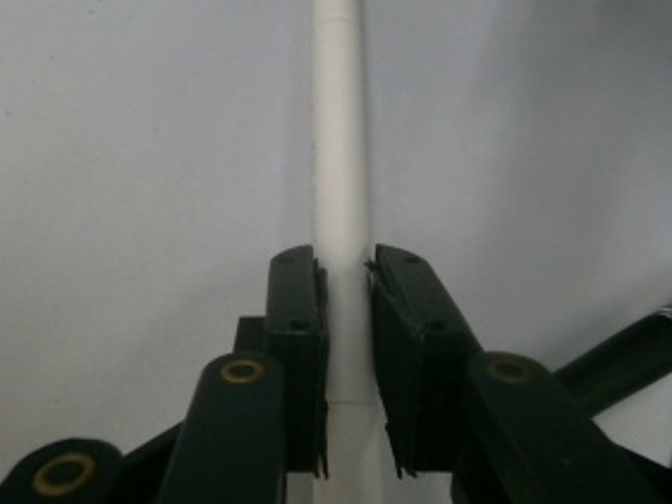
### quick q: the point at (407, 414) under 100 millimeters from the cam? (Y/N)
Y

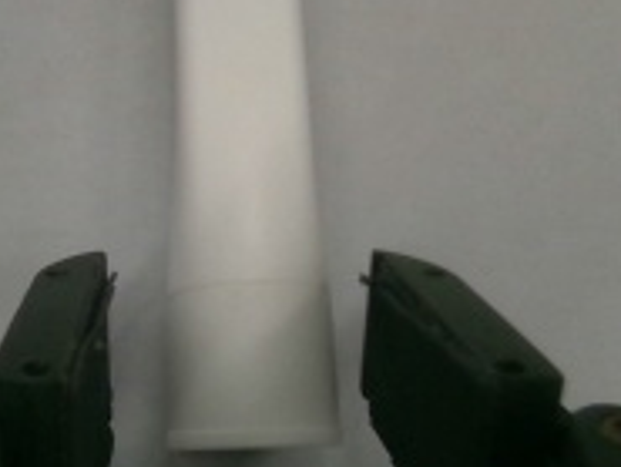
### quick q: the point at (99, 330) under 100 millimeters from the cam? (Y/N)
Y

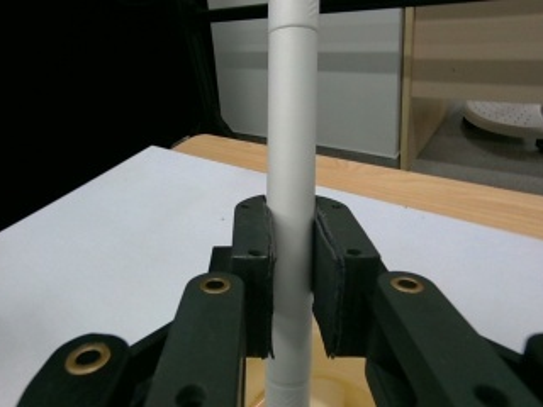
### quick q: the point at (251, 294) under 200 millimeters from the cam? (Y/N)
Y

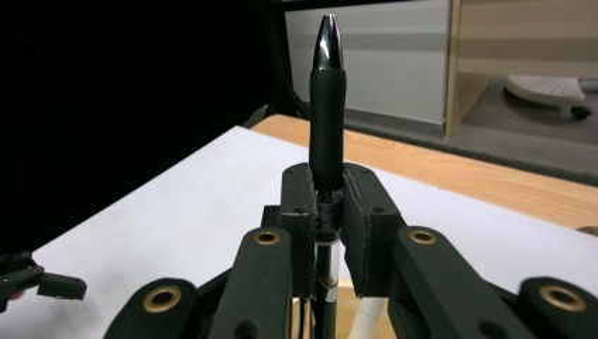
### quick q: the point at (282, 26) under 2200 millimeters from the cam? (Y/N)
Y

